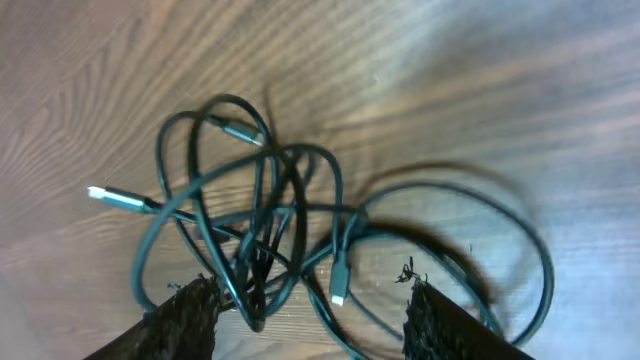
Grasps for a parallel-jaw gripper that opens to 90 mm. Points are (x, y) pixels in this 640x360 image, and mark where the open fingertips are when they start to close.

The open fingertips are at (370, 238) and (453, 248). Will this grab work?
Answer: No

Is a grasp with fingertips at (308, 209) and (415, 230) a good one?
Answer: No

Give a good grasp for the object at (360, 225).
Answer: [[308, 236], [412, 260]]

